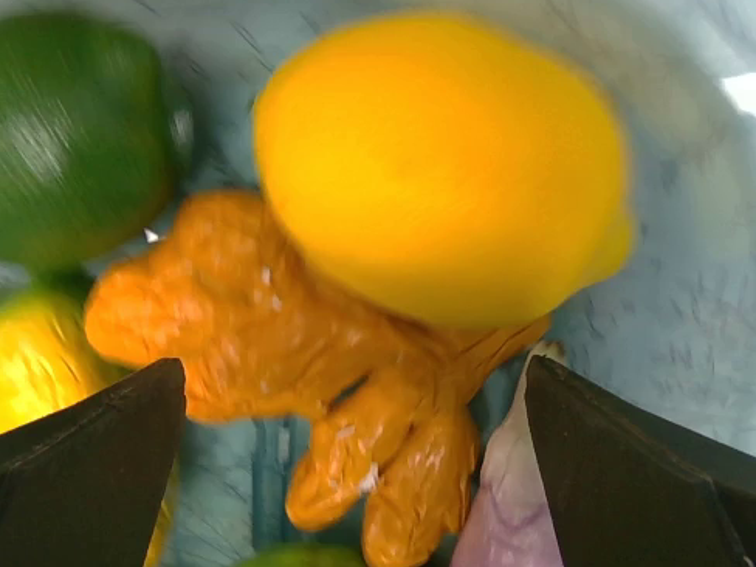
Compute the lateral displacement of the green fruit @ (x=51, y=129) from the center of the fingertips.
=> Left 0.070 m
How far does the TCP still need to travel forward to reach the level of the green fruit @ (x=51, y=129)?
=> 0.038 m
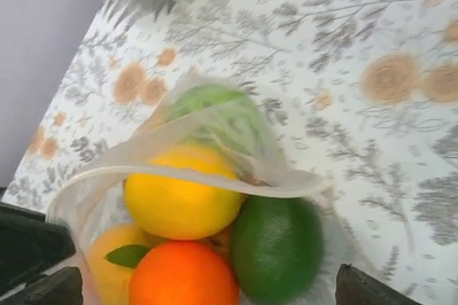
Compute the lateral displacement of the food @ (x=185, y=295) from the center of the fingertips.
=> Left 0.016 m
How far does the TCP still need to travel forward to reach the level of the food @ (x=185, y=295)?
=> 0.066 m
